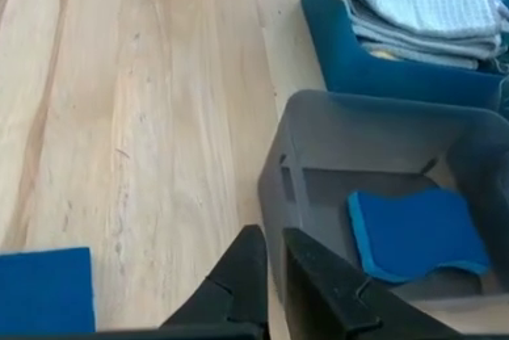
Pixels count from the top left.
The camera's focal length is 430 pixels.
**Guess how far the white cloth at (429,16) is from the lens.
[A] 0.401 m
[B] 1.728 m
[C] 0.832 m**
[A]

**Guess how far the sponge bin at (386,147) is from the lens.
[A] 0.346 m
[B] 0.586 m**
[A]

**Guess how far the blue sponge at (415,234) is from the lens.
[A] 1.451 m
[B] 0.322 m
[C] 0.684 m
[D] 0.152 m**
[B]

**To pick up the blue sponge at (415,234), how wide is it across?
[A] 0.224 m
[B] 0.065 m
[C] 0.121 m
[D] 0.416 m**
[B]

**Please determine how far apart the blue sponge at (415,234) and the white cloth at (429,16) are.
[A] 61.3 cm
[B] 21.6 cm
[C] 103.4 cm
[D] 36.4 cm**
[B]

